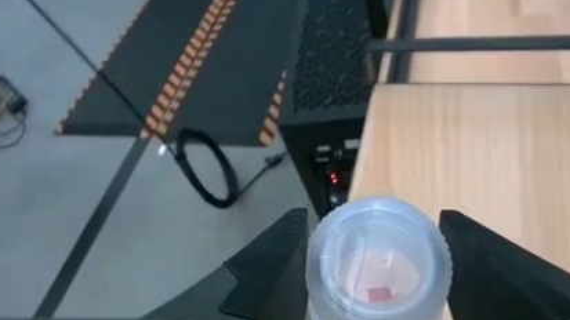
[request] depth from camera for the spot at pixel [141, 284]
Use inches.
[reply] 55.9 in.
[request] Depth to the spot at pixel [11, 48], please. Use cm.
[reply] 263.4 cm.
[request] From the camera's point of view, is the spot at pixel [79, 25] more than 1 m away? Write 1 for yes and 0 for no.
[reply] 1
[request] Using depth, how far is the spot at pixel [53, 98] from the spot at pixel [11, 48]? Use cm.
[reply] 68.5 cm.
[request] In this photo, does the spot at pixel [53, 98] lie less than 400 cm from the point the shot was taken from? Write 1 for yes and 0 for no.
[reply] 1
